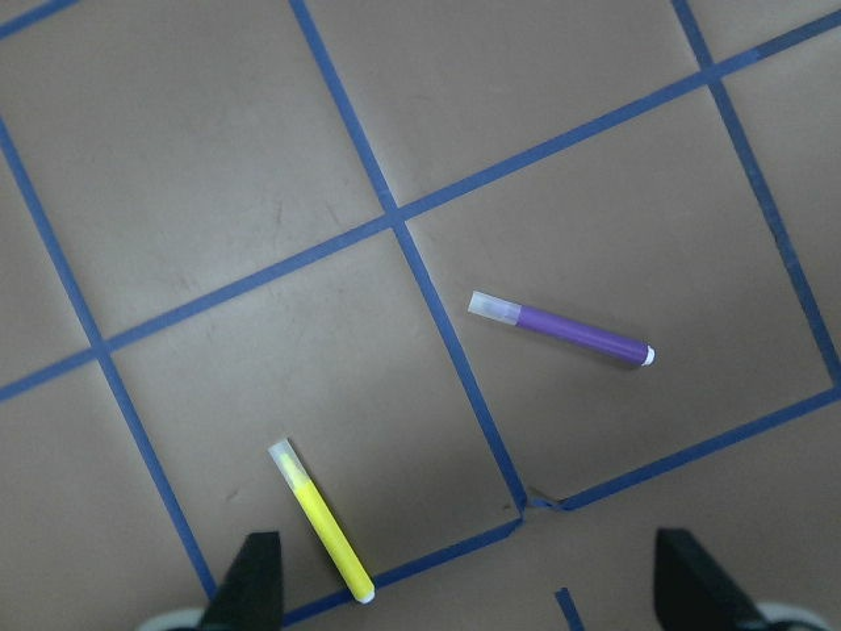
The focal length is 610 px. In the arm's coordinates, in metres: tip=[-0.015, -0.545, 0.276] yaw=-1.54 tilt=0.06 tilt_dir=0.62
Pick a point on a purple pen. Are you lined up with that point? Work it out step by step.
Purple pen: at (635, 351)
Spot straight below the gripper: (454, 376)
Offset right in the image ~ 0.125 m
Offset up in the image ~ 0.018 m
Image right, in the arm's axes = (cos(yaw), sin(yaw)) = (cos(-1.54), sin(-1.54)) = (0.031, -1.000)
Image up, in the arm's axes = (-sin(yaw), cos(yaw)) = (1.000, 0.031)
Move = offset right * image right + offset up * image up = 0.125 * (0.031, -1.000) + 0.018 * (1.000, 0.031) = (0.022, -0.124) m
Target = tip + move = (-0.015, -0.545) + (0.022, -0.124) = (0.007, -0.669) m
Distance to move = sqrt(0.022**2 + (-0.124)**2) = 0.126 m
Lined up (within 0.02 m)? 0.126 >= 0.02, so no
